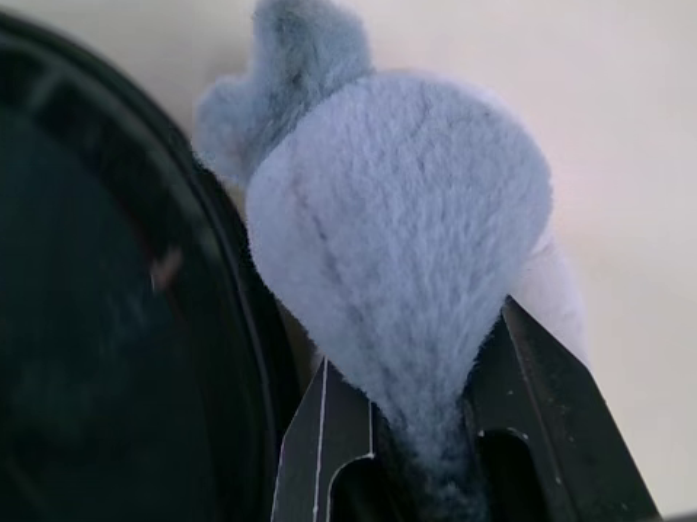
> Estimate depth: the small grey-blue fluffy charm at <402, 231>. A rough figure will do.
7 centimetres
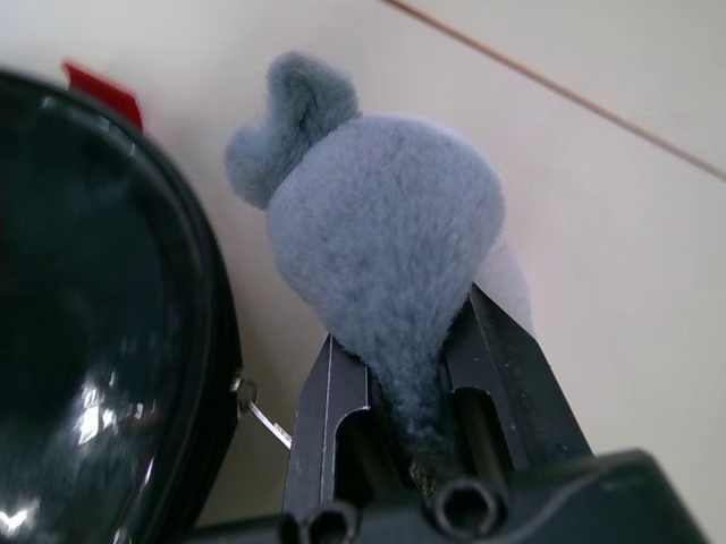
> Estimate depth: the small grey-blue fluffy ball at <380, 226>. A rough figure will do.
7 centimetres
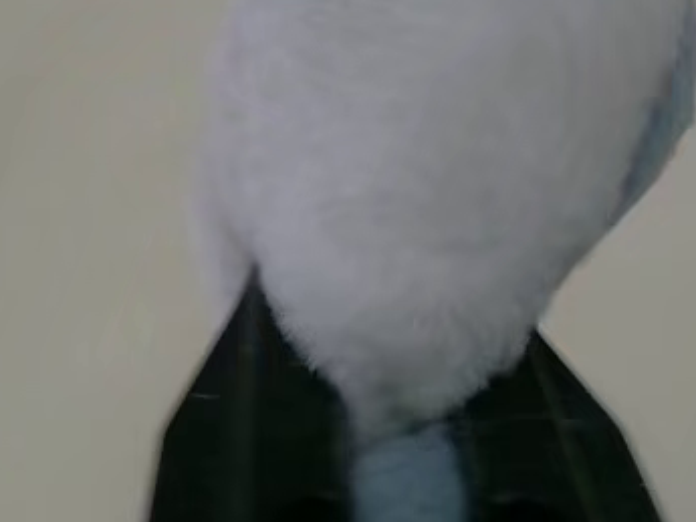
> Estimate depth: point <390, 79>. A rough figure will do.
6 centimetres
